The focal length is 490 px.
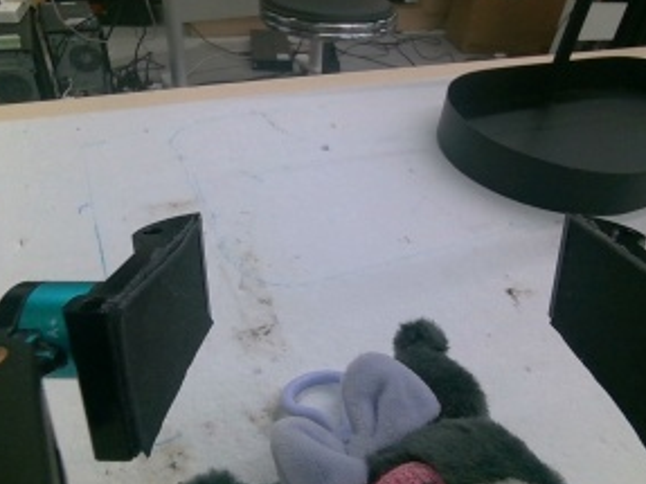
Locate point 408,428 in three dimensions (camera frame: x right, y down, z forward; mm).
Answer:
(22, 47, 123)

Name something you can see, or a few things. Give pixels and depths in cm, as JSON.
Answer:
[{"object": "plush toy", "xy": [399, 446], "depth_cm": 11.8}, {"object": "lilac bow", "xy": [356, 413], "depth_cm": 12.8}, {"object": "tray", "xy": [615, 138], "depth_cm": 37.2}]

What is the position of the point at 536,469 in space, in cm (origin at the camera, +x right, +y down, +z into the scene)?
(4.9, 5.2, 10.9)

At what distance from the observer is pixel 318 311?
0.213 metres

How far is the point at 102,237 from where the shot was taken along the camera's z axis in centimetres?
24.1

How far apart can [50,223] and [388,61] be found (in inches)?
89.56

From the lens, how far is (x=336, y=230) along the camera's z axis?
25.8 centimetres

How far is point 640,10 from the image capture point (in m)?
1.452

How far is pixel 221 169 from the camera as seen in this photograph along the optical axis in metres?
0.297

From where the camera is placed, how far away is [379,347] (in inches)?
7.86

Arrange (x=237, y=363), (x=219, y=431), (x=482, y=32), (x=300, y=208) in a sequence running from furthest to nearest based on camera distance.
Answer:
(x=482, y=32)
(x=300, y=208)
(x=237, y=363)
(x=219, y=431)

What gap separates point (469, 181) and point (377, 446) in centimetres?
22.1

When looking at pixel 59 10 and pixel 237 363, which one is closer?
pixel 237 363

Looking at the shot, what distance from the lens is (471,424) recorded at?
0.121 m

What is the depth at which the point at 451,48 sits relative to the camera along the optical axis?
2.577 m

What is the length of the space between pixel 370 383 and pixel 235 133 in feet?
0.797

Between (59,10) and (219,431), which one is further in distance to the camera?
(59,10)

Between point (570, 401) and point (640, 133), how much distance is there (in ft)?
0.970
